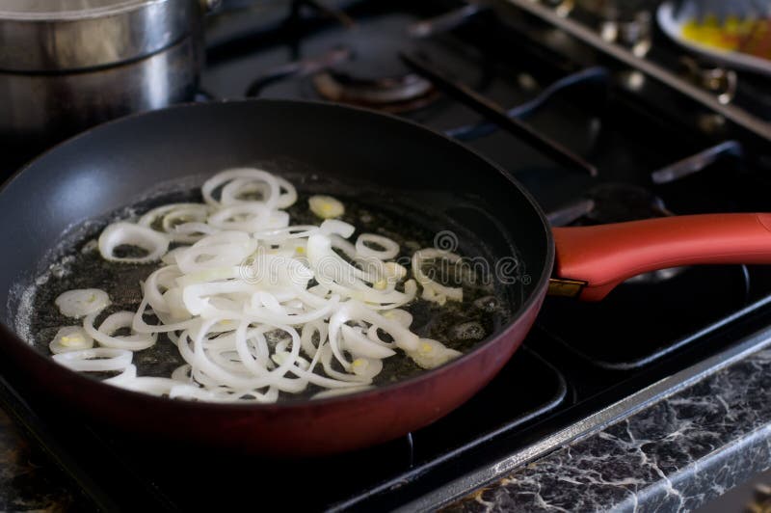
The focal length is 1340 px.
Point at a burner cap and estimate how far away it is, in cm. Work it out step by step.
Position in the image: (376, 91)
Opposite edges: (313, 84), (437, 95)
Size in pixels = √((437 − 313)² + (95 − 84)²) = 124 px
Physical size ≈ 7.5 cm
Distance from the camera = focal length × physical size ÷ size in pixels = 1340 × 7.5 ÷ 124 = 81.0 cm
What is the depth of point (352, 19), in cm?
92.3
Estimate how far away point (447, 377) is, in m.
0.523
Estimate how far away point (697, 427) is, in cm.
59.3
